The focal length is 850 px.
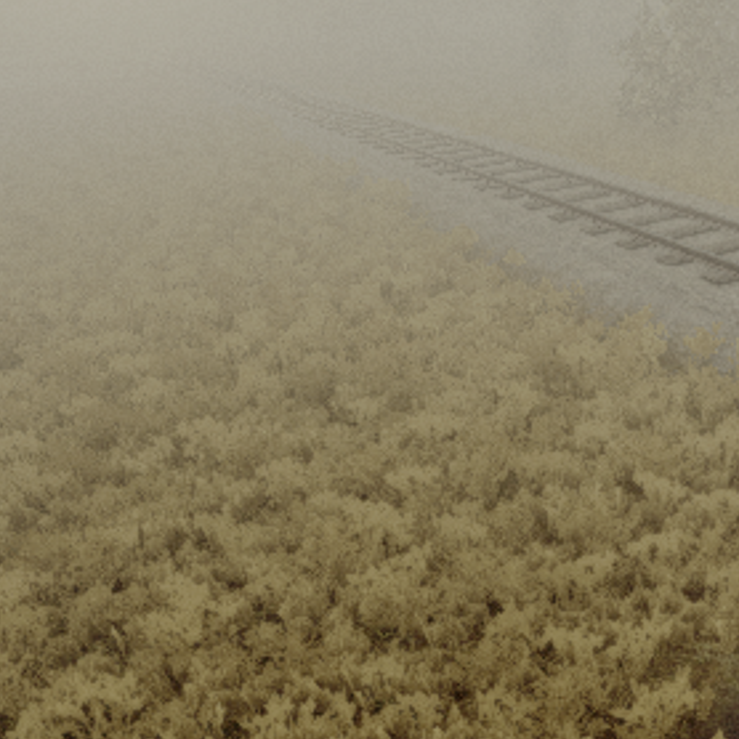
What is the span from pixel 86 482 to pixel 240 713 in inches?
181

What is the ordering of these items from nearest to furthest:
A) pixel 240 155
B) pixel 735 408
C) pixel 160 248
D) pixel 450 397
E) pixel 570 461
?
1. pixel 570 461
2. pixel 735 408
3. pixel 450 397
4. pixel 160 248
5. pixel 240 155

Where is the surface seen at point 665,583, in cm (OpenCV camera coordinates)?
(266, 192, 717)

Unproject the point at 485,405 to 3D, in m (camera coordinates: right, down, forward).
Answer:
(1.58, 0.53, 11.37)

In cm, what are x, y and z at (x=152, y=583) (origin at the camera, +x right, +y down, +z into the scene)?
(-202, 207, 811)

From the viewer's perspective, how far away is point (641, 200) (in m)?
17.8

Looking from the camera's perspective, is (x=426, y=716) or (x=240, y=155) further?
(x=240, y=155)

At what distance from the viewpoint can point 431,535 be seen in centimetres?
854

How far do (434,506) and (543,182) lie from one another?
13.3 metres

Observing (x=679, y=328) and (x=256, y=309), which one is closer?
(x=679, y=328)

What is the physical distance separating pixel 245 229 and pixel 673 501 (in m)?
14.0

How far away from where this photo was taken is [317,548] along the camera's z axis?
894 centimetres

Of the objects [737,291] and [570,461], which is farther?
[737,291]

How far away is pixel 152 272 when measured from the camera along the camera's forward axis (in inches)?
710

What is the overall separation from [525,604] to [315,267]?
37.0 feet

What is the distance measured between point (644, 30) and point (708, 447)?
70.2 feet

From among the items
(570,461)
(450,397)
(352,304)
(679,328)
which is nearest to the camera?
(570,461)

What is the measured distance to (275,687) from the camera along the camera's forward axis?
23.0 feet

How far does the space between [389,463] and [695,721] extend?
14.8 feet

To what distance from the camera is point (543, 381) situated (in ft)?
38.5

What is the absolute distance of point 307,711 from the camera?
6.45 meters

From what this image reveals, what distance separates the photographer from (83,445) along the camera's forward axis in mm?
11381
